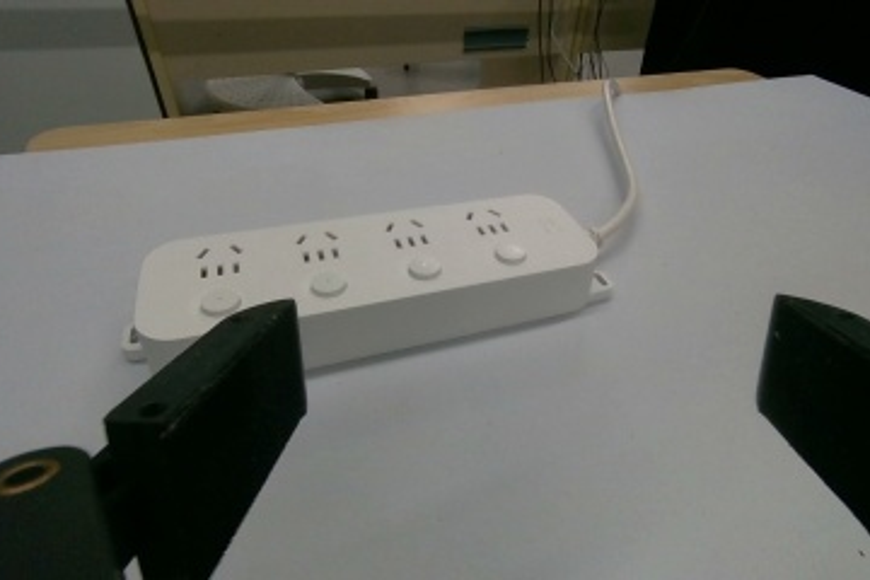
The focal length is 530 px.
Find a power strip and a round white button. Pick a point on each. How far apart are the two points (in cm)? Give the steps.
Power strip: pixel (399, 281), depth ~ 22.6 cm
Round white button: pixel (223, 300), depth ~ 20.6 cm
Offset across the image ~ 6.7 cm
Depth offset = 22.6 - 20.6 = 2.0 cm
Straight-line distance = sqrt(offset across the image**2 + depth offset**2) = sqrt(6.7**2 + 2.0**2) = 7.0 cm
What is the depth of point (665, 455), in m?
0.205
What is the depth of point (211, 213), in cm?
30.7
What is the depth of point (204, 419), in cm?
6.8
